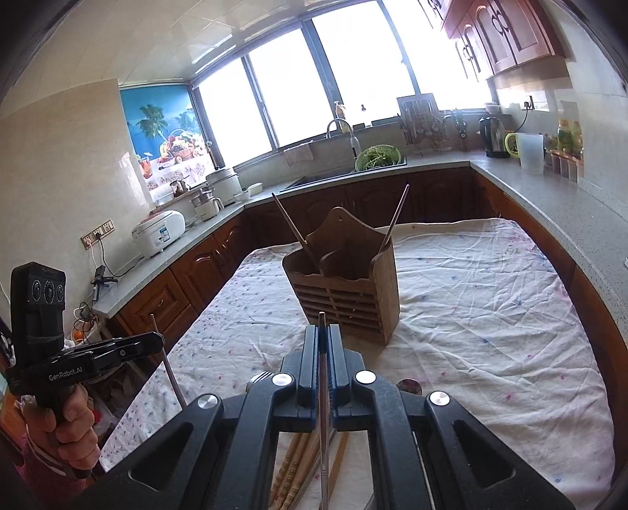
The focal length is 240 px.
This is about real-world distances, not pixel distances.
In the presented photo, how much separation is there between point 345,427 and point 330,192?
1357mm

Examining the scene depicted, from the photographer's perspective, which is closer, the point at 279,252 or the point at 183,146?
the point at 279,252

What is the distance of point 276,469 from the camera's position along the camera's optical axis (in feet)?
0.677

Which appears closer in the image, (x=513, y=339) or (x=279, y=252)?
(x=513, y=339)

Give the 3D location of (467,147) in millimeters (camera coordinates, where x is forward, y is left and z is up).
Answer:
(1215, -967, 794)

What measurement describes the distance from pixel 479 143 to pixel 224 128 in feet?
7.451

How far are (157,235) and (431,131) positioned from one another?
179.7 centimetres

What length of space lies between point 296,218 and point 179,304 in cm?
86.6

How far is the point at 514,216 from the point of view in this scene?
0.561 m

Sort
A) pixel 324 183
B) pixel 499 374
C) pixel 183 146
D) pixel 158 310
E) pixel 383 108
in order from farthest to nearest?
pixel 183 146 > pixel 383 108 > pixel 324 183 > pixel 158 310 > pixel 499 374

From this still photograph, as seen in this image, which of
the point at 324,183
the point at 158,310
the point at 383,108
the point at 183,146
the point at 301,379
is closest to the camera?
the point at 301,379

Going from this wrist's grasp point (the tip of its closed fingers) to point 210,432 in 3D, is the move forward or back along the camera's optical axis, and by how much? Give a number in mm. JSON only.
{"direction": "back", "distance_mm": 76}

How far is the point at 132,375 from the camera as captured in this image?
0.878 m

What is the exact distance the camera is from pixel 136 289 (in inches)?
33.45

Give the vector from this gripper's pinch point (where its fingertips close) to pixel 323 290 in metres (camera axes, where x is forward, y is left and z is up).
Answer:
(0.209, -0.005, 0.006)

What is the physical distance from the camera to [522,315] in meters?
0.264

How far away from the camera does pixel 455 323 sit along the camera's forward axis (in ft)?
1.034

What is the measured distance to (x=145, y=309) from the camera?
2.912 feet

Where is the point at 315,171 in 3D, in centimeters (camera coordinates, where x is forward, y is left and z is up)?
(181.9, 2.7, 78.0)

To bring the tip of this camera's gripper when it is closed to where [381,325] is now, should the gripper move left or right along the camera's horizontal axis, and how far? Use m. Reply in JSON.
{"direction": "right", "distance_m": 0.082}

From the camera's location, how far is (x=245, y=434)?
0.053 m

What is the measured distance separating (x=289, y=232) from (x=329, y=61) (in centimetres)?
149.0

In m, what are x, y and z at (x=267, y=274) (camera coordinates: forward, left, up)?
(0.643, 0.139, -0.015)

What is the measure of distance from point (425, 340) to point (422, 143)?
1.478m

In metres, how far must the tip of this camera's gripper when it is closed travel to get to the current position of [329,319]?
0.245

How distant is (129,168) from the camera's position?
1221 millimetres

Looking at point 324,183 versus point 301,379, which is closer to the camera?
point 301,379
